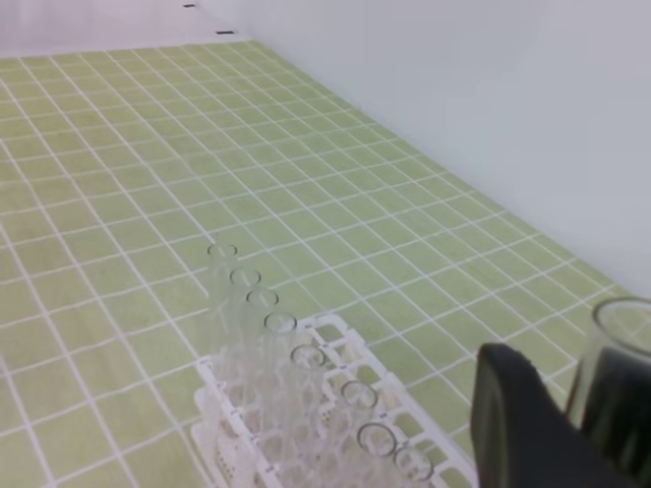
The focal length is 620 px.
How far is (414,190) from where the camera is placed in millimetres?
737

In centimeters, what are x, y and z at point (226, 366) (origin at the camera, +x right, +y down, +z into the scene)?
(-5.2, 6.2, 36.4)

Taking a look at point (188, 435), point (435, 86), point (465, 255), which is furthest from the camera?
point (435, 86)

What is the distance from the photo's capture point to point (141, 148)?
702 millimetres

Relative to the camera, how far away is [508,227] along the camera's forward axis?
704mm

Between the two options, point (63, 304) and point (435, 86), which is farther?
point (435, 86)

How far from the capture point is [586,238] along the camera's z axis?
0.668 metres

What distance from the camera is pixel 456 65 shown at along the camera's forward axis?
2.471ft

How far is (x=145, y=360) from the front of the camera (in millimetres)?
451

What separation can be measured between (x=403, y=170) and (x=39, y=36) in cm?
60.4

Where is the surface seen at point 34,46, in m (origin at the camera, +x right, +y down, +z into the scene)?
(-0.404, -0.310, 0.897)

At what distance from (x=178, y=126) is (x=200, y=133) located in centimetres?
3.0

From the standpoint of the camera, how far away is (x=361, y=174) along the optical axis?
74.8 centimetres

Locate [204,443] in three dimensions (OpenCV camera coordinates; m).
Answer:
(-0.068, 0.114, 0.387)

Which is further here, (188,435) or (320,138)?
(320,138)

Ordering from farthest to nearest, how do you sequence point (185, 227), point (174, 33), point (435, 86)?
point (174, 33) > point (435, 86) > point (185, 227)

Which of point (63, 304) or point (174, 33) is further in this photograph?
point (174, 33)

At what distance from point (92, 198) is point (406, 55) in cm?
45.0

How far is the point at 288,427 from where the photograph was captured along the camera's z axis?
0.335 meters

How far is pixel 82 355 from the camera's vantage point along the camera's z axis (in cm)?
44.4

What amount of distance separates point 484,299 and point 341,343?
0.224m

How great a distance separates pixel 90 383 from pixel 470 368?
29.1 centimetres

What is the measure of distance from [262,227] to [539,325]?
27.8 centimetres
